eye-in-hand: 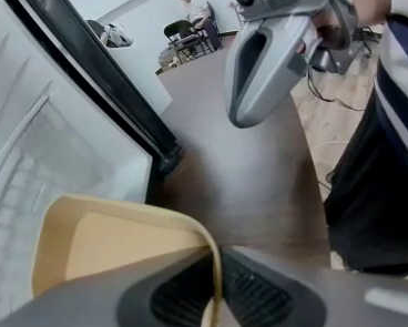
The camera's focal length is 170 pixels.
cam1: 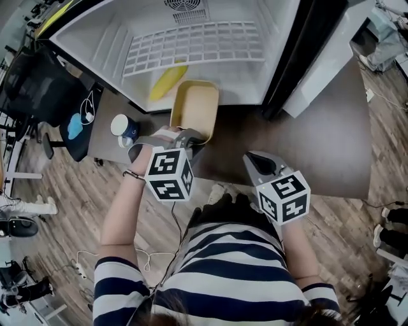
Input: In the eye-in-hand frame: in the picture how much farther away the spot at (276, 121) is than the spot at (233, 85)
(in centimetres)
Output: Around 13.4 cm.
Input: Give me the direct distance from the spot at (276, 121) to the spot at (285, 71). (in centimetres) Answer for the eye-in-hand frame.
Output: Around 18.7 cm.
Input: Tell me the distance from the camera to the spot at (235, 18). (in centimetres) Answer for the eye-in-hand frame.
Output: Around 281.6 cm.
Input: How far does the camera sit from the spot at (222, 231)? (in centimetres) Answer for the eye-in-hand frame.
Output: Around 21.8 cm.
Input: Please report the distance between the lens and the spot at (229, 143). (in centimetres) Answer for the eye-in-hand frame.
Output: Around 30.0 cm.
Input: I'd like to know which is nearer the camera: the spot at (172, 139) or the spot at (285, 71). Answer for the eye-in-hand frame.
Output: The spot at (285, 71).
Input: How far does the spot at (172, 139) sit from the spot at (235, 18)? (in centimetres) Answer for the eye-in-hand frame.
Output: Around 398.9 cm.
